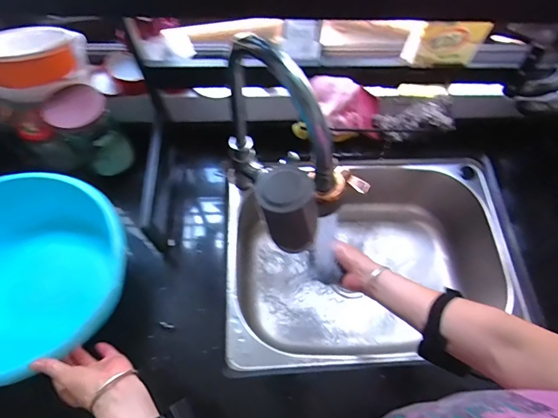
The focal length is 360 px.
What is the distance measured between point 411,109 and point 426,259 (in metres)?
0.416

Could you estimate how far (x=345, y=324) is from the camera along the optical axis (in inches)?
33.17

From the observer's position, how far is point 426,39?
1.913 ft

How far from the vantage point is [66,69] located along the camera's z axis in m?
0.640

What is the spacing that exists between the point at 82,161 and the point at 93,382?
17.30 inches

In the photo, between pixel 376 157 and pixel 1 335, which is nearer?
pixel 1 335

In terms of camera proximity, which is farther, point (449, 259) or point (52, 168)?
point (449, 259)

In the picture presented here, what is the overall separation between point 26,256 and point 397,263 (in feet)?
2.534

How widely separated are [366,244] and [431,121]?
41.5cm

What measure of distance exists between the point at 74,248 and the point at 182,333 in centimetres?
25.4

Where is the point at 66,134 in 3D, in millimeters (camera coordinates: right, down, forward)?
(-363, -127, 636)

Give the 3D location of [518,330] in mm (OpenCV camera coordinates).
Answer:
(265, 134, 396)

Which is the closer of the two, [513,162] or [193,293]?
[193,293]

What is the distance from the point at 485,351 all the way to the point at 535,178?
0.555m

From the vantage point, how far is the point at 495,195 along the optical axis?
2.451 feet

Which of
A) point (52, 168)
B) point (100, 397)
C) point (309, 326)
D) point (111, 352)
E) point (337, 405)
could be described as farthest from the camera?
point (337, 405)

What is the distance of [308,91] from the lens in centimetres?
37.1

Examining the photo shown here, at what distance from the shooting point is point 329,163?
42.1 cm

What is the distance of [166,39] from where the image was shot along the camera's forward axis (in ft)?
2.298

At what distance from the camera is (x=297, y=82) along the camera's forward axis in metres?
0.373

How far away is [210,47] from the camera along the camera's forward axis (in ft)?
2.288

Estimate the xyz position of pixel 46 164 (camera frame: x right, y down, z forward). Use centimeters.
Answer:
(-44.2, -8.5, 71.0)

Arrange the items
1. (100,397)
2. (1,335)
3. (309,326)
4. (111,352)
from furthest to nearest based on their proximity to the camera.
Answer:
1. (309,326)
2. (1,335)
3. (111,352)
4. (100,397)
